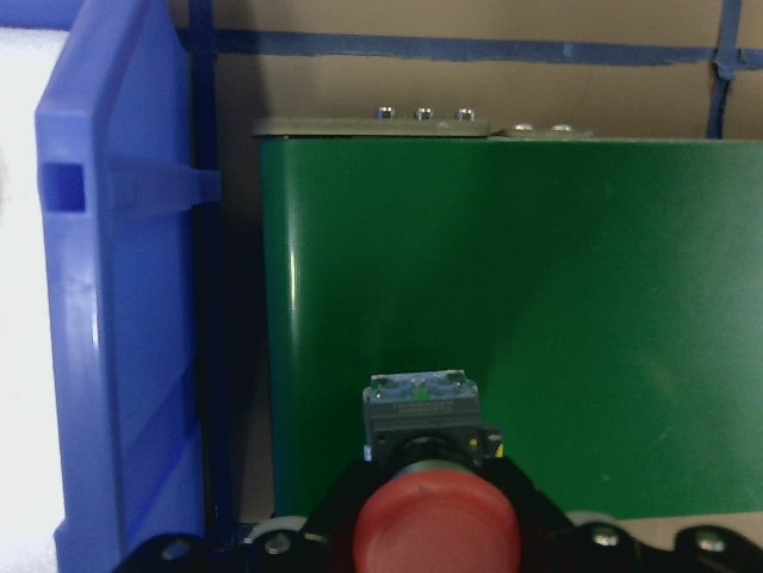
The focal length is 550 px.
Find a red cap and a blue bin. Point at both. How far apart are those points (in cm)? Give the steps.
Red cap: pixel (435, 519), depth ≈ 12.0 cm
Blue bin: pixel (121, 190), depth ≈ 13.4 cm
Gap in the image plane ≈ 10.5 cm
Depth gap = 13.4 - 12.0 = 1.4 cm
Total distance = √(gap in the image plane² + depth gap²) = √(10.5² + 1.4²) = 10.6 cm
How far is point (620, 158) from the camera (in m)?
0.196
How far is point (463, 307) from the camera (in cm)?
20.0
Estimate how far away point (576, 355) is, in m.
0.208
